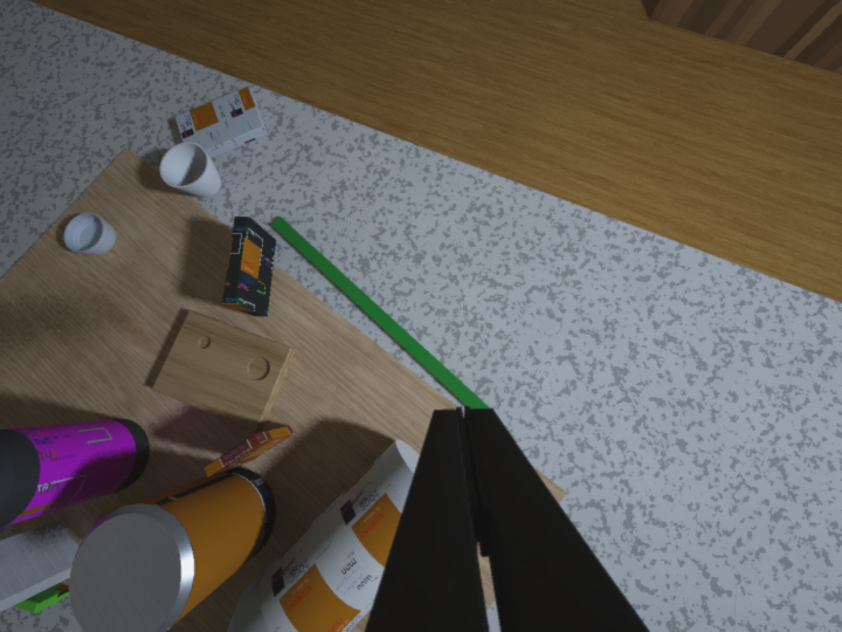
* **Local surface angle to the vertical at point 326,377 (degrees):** 90
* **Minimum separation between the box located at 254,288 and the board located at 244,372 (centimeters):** 1.5
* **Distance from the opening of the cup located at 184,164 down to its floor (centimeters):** 3.0
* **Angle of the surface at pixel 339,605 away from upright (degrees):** 67
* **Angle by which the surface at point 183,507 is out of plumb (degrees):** 0
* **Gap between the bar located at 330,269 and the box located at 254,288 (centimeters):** 0.7
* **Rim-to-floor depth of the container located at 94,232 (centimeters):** 1.3
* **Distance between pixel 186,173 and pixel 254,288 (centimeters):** 15.8
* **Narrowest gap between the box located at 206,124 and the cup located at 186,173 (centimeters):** 1.1
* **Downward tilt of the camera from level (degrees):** 78
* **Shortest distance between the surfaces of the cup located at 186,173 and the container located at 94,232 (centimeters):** 7.9
